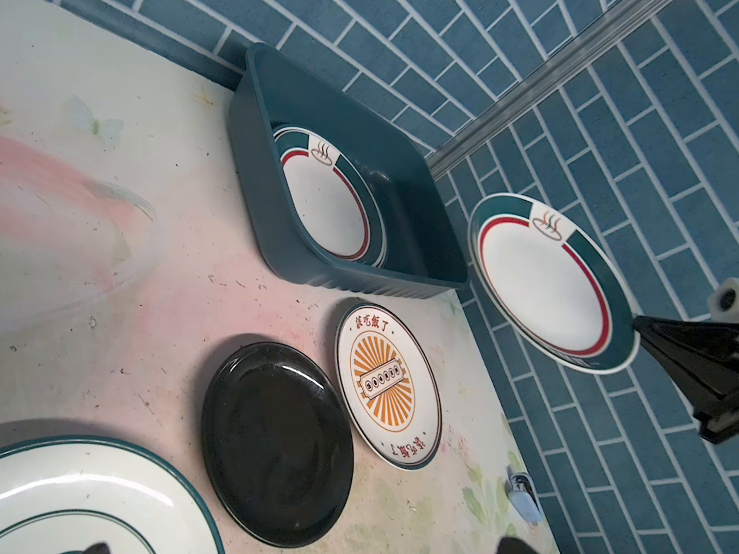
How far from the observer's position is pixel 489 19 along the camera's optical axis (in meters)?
0.608

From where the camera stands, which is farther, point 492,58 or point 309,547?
point 492,58

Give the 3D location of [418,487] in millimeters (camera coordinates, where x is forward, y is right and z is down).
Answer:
(423, 53, 221)

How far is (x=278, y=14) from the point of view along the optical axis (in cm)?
46.2

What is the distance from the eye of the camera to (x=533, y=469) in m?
0.715

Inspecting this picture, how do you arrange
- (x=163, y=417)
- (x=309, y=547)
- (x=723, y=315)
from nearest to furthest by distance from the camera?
1. (x=163, y=417)
2. (x=309, y=547)
3. (x=723, y=315)

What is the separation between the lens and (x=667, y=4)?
26.99 inches

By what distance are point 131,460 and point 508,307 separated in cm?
30.1

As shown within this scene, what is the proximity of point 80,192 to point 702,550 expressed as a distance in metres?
0.858

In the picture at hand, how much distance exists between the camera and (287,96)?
0.481m

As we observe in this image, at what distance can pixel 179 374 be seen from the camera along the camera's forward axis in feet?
0.866

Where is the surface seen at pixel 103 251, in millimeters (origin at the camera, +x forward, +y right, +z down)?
(261, -196, -18)

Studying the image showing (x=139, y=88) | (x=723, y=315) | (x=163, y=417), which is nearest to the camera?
(x=163, y=417)

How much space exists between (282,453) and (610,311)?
0.321 meters

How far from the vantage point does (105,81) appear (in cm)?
33.3

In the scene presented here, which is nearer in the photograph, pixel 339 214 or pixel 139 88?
pixel 139 88

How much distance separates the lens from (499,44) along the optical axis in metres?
0.660

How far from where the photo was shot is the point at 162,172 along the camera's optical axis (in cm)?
33.7

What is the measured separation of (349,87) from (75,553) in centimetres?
58.8

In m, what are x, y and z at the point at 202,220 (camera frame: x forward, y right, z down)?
(0.350, -0.158, -0.048)

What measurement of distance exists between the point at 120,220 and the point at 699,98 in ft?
2.466

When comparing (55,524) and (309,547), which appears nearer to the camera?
(55,524)

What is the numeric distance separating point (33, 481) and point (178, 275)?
170 mm
